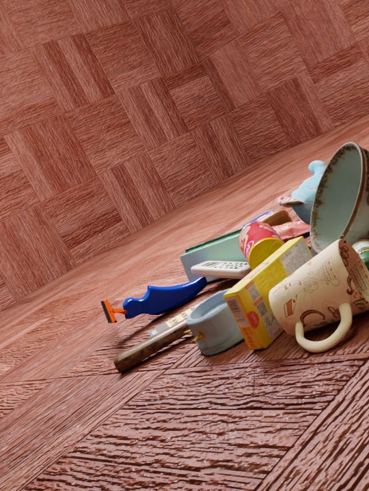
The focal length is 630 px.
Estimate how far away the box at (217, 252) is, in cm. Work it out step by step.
Edge pixels: (182, 265), (240, 246)
Real size ≈ 11.3 cm
Apparent size = √((240 - 182)² + (265 - 246)²) = 61 px
Distance from the camera = focal length · real size / apparent size = 630 · 11.3 / 61 = 116.7 cm
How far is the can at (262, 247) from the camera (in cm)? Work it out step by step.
Edge pixels: (243, 254), (274, 229)
Real size ≈ 6.4 cm
Apparent size = √((274 - 243)² + (254 - 229)²) = 40 px
Distance from the camera = focal length · real size / apparent size = 630 · 6.4 / 40 = 100.8 cm
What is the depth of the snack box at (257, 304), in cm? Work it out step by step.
Edge pixels: (234, 320), (313, 255)
Real size ≈ 12.3 cm
Apparent size = √((313 - 234)² + (320 - 255)²) = 102 px
Distance from the camera = focal length · real size / apparent size = 630 · 12.3 / 102 = 76.0 cm
